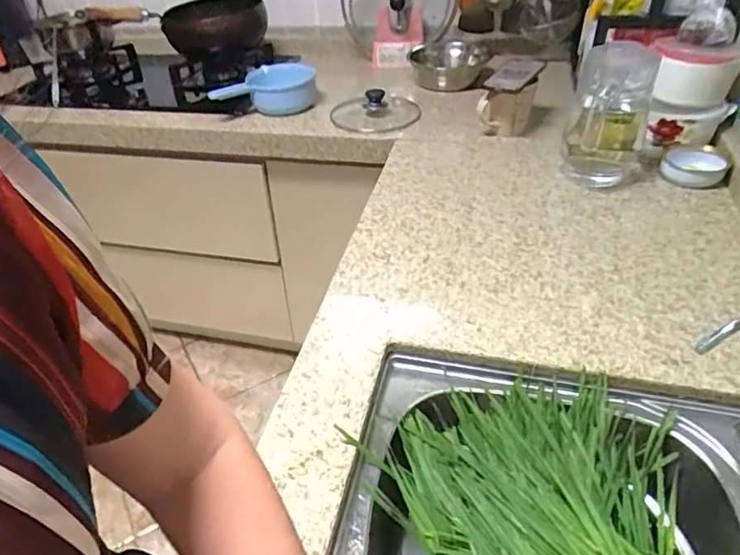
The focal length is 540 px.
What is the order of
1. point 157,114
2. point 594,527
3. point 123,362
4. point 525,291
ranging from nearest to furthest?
1. point 123,362
2. point 594,527
3. point 525,291
4. point 157,114

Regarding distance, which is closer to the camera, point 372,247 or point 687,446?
point 687,446

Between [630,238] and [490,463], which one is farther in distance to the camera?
[630,238]

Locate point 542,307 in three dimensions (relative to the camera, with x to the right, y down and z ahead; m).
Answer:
(0.225, 0.039, 0.731)

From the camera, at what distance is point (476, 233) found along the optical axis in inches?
33.72

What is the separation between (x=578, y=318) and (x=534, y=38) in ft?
3.388

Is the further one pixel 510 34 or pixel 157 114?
pixel 510 34

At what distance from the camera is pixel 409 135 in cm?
114.7

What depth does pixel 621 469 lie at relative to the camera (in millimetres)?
610

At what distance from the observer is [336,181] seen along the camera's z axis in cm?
140.9

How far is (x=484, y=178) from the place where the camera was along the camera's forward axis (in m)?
1.001

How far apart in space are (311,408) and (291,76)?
90.6 centimetres

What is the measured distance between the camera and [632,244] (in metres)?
0.828

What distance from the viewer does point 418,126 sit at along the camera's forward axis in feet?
3.832

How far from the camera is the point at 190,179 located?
1.496 m

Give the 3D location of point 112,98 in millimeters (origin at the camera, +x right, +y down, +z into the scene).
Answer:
(-793, -554, 1610)

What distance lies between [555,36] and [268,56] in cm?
77.4

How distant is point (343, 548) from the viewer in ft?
1.693

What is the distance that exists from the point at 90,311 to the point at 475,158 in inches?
37.44

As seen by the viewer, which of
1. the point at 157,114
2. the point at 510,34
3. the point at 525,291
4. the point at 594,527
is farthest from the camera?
the point at 510,34

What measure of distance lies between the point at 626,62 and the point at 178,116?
3.170ft

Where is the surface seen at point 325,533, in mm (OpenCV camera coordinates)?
(-41, 235, 495)

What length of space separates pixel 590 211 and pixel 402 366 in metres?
0.438
